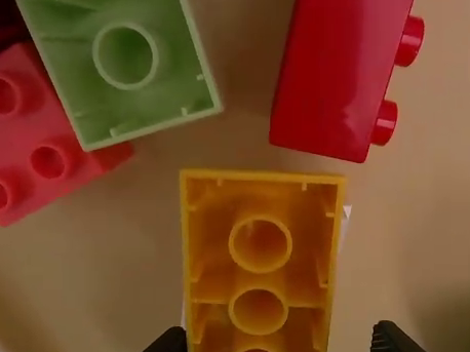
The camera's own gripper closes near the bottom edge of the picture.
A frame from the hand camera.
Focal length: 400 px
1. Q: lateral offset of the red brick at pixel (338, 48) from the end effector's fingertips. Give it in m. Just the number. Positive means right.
0.010
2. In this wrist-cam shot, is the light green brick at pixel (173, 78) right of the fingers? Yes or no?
no
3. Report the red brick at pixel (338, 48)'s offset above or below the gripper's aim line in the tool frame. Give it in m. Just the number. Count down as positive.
-0.065
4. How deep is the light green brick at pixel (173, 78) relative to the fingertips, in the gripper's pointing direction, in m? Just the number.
0.019
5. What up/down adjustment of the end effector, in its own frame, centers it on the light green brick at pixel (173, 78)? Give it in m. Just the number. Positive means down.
-0.058
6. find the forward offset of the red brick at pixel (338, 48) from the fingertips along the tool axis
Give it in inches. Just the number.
0.3
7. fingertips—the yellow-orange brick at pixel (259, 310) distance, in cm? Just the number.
1.1
